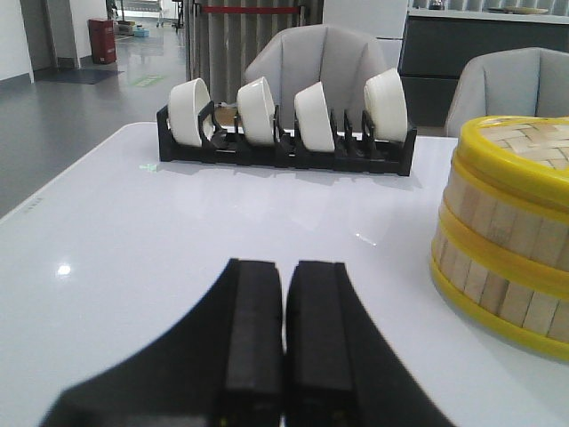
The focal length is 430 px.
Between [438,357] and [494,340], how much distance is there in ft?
0.191

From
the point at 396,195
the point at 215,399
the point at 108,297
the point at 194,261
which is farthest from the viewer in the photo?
the point at 396,195

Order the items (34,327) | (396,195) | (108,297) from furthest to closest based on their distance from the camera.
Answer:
1. (396,195)
2. (108,297)
3. (34,327)

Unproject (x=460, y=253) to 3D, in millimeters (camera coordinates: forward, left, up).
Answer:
(391, -156, -53)

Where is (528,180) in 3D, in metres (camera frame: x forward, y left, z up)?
(0.324, -0.179, 0.010)

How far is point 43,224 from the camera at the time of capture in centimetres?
50.3

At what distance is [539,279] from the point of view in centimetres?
33.5

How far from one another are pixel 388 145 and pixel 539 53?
1.989 feet

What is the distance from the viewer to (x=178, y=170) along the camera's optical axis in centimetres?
67.3

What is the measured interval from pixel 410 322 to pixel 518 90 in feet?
2.816

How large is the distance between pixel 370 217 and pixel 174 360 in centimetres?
50.4

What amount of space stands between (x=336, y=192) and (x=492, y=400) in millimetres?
357

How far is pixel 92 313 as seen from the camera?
0.374 m

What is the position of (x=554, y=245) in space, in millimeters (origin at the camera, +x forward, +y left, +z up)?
(322, -197, -38)

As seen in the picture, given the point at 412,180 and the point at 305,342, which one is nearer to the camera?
the point at 305,342

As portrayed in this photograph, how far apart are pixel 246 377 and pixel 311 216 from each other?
1.587 feet

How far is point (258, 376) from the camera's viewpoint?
75 mm

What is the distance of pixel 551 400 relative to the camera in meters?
0.313

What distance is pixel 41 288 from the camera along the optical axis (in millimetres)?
399

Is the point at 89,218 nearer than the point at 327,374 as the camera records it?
No

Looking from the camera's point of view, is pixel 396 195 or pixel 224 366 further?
pixel 396 195

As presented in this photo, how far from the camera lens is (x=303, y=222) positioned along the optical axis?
0.540 metres

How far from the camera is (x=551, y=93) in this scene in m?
1.021
